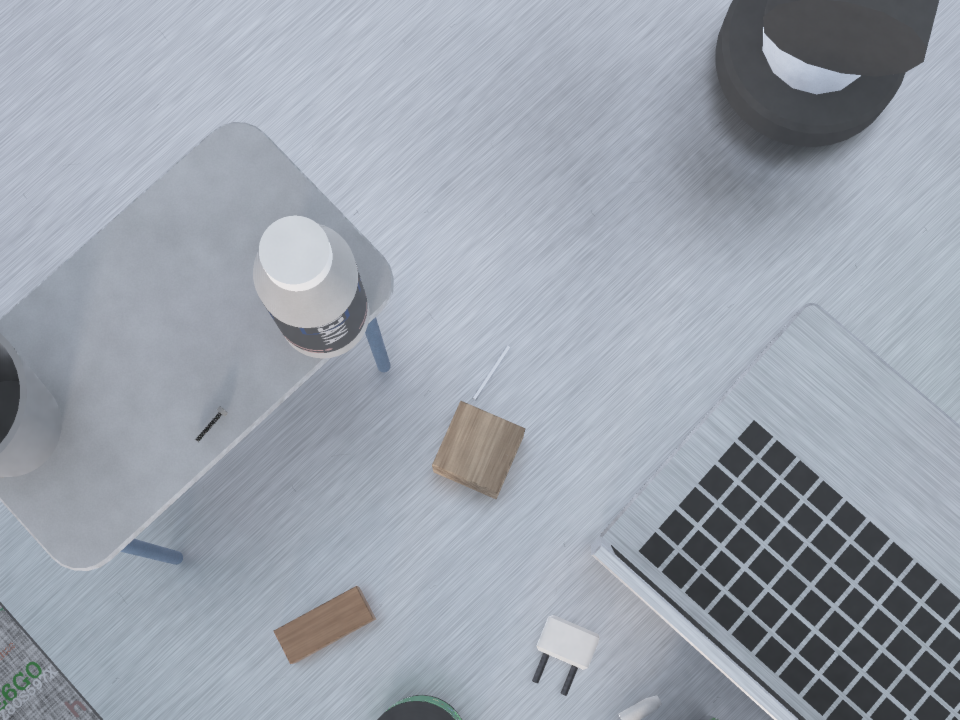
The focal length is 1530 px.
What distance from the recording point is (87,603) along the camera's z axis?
95.6 cm

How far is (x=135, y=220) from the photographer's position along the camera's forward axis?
2.569 ft

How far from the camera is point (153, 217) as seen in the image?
0.783 metres

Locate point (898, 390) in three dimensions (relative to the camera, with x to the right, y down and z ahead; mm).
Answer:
(265, 19, 970)

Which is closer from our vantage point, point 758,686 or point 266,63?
point 758,686

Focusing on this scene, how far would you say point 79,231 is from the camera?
99.9cm

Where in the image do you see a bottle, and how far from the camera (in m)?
[311, 287], 0.656 m

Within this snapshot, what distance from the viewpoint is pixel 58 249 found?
0.997m

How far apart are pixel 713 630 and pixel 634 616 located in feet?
0.163

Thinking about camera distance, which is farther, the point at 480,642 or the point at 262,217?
the point at 480,642

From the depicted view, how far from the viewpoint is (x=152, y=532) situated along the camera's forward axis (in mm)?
964

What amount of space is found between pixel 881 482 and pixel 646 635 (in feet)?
0.577

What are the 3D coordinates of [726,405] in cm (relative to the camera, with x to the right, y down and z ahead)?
(15.6, 2.9, 96.8)

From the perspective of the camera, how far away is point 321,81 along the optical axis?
1.018 metres

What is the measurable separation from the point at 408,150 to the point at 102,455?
0.340 meters

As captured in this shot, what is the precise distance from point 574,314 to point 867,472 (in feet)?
0.689

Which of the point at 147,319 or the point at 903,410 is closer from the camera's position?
the point at 147,319

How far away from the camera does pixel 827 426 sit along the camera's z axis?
3.169 ft
